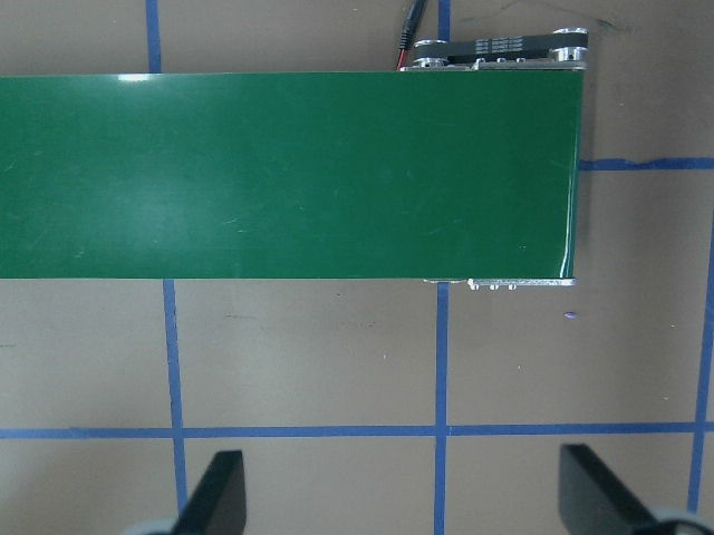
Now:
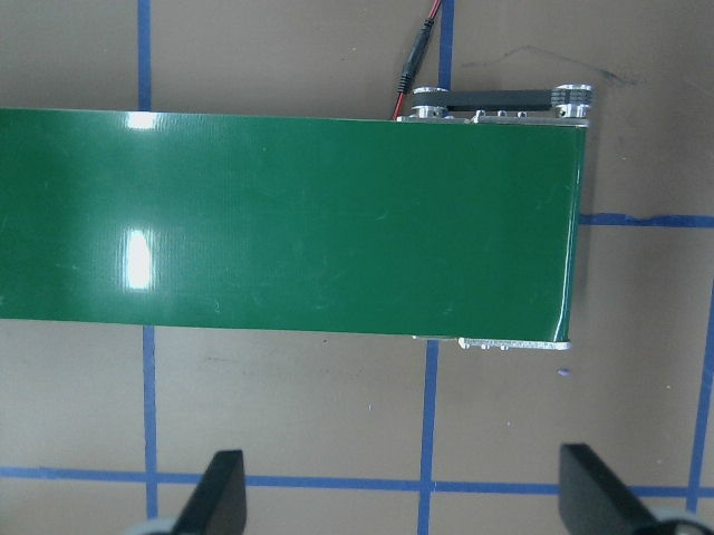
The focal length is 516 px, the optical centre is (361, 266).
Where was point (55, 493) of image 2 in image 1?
[86, 452]
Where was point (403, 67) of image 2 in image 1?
[403, 24]
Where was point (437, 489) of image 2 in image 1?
[453, 433]
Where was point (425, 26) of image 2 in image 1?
out of view
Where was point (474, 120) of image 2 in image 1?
[475, 67]
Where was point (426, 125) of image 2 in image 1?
[428, 73]
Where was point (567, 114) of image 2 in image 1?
[564, 57]
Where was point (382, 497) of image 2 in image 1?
[399, 444]
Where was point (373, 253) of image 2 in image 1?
[382, 200]
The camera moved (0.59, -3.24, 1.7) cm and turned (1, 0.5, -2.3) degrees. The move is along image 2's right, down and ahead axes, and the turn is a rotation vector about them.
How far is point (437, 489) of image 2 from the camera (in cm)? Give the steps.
Same point in image 1: (453, 433)
Lens distortion: small
Without the rotation = (453, 433) rotated by (-1, -0.5, 2.3) degrees = (442, 446)
Parallax in y = 446 - 489 = -43 px
Pixels from centre = 446 - 266 = 180 px
Depth = (focal length * move down - pixels from centre * move ahead) / parallax = (516 * (-3.24) - 180 * 1.7) / (-43) = (-1671.84 - 306) / (-43) = -1977.84 / (-43) = 46.0 cm
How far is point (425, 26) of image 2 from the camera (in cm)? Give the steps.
Same point in image 1: out of view, so can't triangulate
Depth by eye ~ 40.2 cm
